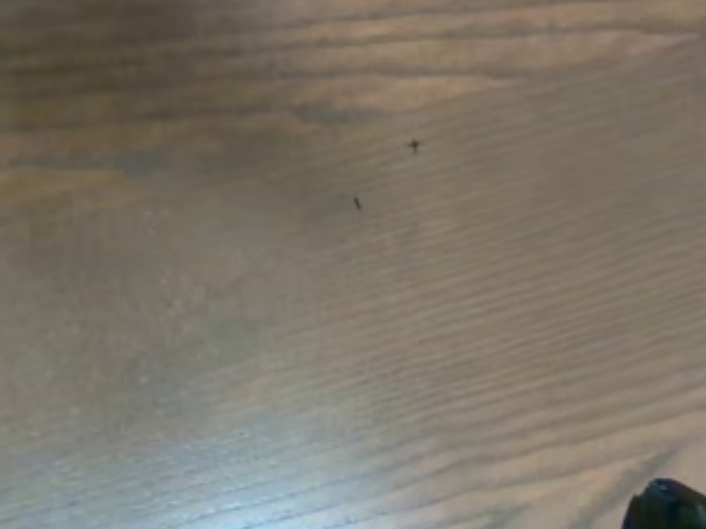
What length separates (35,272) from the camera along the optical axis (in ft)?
0.94

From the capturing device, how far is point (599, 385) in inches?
13.57

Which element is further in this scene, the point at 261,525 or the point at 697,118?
the point at 697,118

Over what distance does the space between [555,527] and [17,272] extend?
9.81 inches

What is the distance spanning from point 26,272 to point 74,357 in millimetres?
39

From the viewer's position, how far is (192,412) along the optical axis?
0.30m

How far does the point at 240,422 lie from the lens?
0.987ft

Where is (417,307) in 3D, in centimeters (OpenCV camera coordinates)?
(2.7, 1.8, 32.7)

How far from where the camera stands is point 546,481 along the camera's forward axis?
332 millimetres

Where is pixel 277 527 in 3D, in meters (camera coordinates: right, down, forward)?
(-0.031, 0.106, 0.299)

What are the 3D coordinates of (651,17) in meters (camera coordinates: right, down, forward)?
(0.145, -0.121, 0.379)

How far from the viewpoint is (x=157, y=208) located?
30.3 cm

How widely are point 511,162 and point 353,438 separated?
0.470 ft

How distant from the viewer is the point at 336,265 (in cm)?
32.0

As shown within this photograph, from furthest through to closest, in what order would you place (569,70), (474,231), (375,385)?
(569,70), (474,231), (375,385)

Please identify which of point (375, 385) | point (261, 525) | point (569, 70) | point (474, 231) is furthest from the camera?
point (569, 70)

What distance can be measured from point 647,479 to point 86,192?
0.896 feet

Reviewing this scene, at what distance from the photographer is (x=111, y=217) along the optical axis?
0.977 feet

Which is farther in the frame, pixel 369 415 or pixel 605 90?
pixel 605 90

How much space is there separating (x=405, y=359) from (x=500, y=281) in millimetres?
56

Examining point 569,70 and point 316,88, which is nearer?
point 316,88

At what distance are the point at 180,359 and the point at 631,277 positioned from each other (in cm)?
20.8

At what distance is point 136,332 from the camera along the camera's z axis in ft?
0.97
